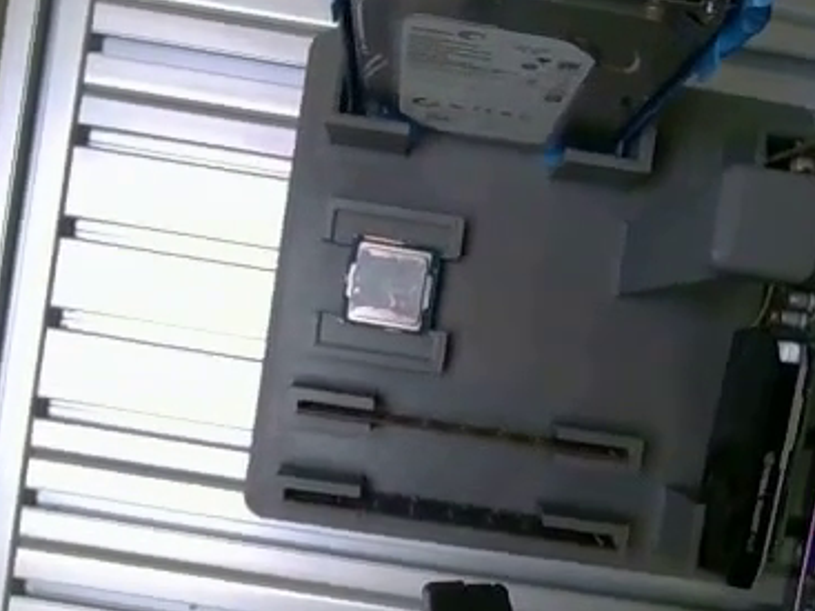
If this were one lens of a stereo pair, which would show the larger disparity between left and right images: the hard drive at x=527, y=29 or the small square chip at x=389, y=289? the hard drive
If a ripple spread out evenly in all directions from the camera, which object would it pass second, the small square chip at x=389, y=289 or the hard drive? the small square chip
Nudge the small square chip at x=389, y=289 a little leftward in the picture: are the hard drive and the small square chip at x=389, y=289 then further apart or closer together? further apart
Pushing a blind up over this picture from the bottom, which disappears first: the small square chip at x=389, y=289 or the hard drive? the small square chip
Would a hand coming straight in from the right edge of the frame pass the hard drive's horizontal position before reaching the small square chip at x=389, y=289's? yes
